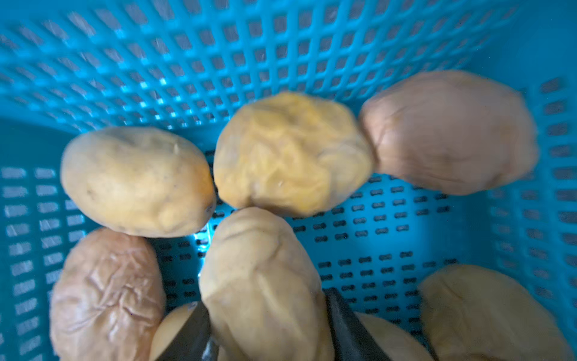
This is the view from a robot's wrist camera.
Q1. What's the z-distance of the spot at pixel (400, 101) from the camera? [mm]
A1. Around 104 mm.

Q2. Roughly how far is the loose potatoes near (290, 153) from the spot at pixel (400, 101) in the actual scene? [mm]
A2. Around 64 mm, point to point.

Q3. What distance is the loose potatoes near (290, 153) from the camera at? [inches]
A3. Approximately 3.7 in.

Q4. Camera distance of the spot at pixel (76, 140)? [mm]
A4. Its depth is about 112 mm.

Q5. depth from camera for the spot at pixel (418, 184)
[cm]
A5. About 11.4 cm.

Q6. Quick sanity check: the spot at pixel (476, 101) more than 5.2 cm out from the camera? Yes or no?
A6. yes

